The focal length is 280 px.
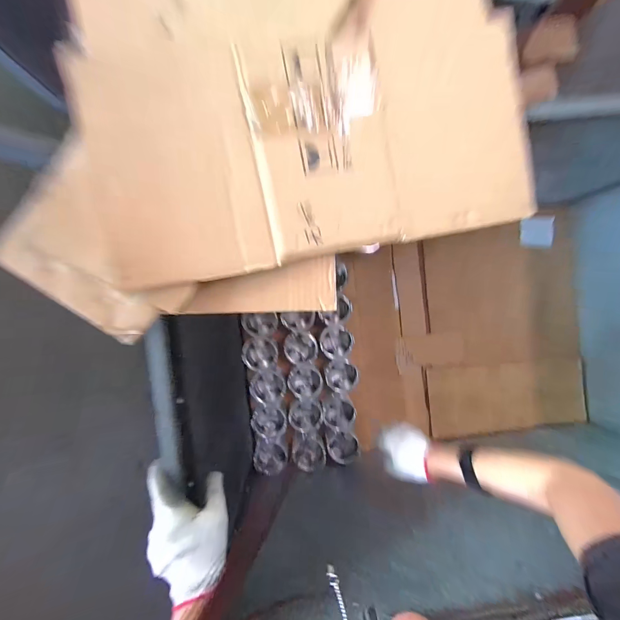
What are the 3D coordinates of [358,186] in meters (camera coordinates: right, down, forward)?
(0.059, -0.152, 0.348)

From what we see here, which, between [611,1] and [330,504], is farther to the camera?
[611,1]

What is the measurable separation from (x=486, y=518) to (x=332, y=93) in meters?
0.763

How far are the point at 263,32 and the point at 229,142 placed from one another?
5.96 inches

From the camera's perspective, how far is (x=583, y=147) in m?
0.782

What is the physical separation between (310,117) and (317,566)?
699 mm

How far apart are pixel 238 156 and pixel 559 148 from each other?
1003 millimetres

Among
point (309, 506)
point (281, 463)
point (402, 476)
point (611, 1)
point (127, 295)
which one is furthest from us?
point (611, 1)

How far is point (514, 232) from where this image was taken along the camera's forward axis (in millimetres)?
880

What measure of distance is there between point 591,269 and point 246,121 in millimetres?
1127

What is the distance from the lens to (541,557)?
0.451 m

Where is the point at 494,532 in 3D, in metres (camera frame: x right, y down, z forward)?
(0.343, 0.413, 0.522)

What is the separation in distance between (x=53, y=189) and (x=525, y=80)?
1490mm

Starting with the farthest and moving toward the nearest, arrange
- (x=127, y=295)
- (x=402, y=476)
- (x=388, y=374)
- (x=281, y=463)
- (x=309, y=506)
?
1. (x=388, y=374)
2. (x=281, y=463)
3. (x=309, y=506)
4. (x=402, y=476)
5. (x=127, y=295)

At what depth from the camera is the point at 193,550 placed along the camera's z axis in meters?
0.348

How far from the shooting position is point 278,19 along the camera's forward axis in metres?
0.352

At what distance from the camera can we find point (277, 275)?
1.170 feet

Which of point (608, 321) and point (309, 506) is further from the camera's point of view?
point (608, 321)

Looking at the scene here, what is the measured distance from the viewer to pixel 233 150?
12.79 inches

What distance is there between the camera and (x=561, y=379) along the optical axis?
36.47 inches

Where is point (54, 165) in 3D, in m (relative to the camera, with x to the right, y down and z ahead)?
(-0.294, -0.167, 0.324)

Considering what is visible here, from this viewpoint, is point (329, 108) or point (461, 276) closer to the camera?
point (329, 108)

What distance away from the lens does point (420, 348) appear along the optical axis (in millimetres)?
892
